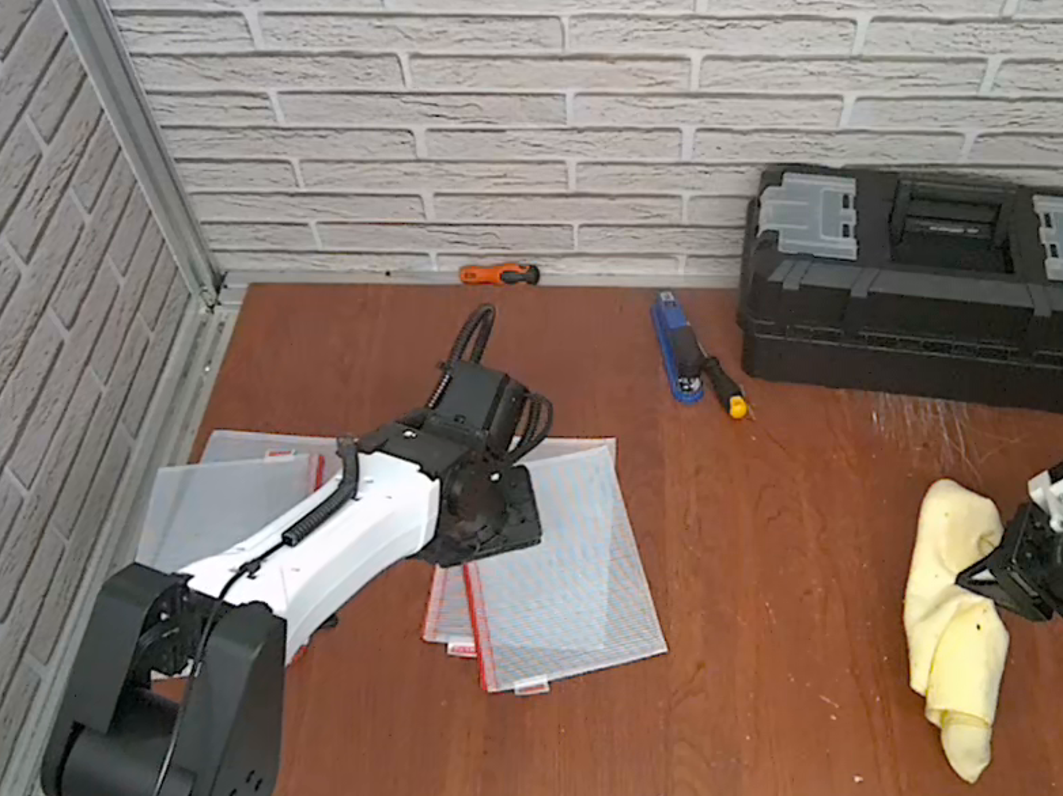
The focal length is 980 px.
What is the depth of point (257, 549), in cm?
53.2
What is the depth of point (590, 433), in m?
1.086
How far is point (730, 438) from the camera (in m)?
1.084
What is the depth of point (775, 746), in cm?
87.4
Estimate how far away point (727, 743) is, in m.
0.873
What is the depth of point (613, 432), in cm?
109.0
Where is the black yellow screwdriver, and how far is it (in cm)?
(734, 404), 108.5 cm
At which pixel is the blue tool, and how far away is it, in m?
(685, 366), 1.091 m
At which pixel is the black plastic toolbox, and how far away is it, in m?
(992, 300), 0.987 m
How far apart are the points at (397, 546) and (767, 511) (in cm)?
50.5
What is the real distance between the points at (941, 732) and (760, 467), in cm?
32.7
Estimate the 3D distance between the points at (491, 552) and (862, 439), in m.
0.464
